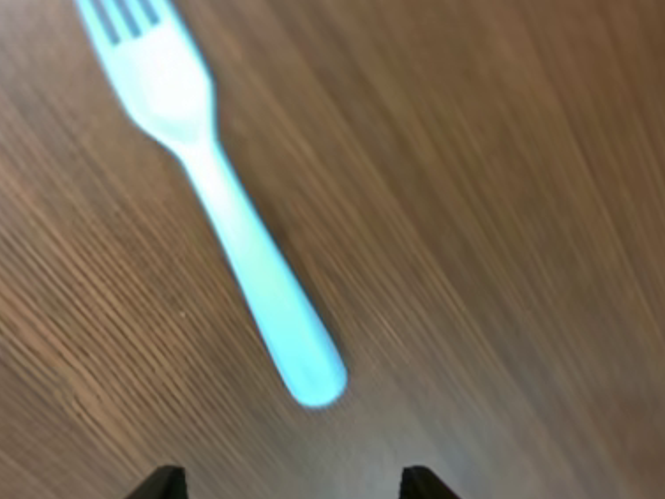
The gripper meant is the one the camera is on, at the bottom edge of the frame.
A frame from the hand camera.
| gripper approach offset of the white fork | 0.108 meters |
| fingertip line-up move for the white fork | 0.043 meters to the left, 0.062 meters up |
